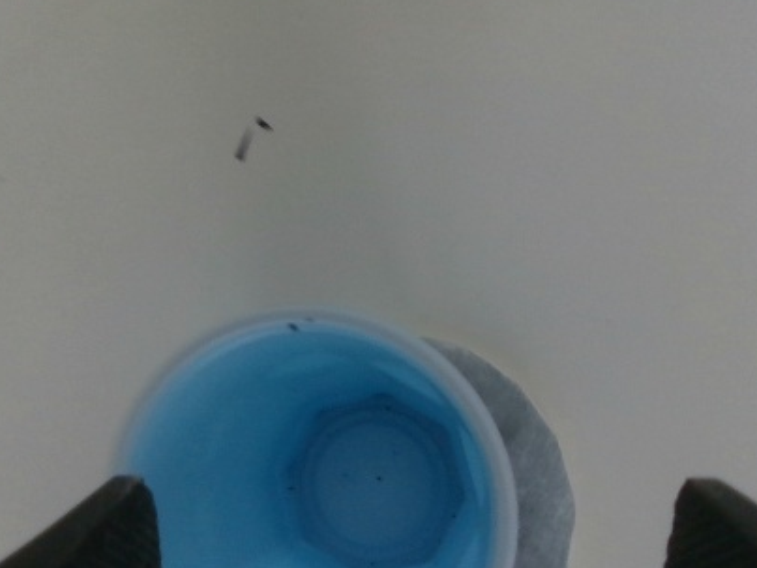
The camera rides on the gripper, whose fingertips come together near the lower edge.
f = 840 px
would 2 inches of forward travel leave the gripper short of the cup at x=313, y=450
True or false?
True

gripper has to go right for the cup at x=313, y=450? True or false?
False

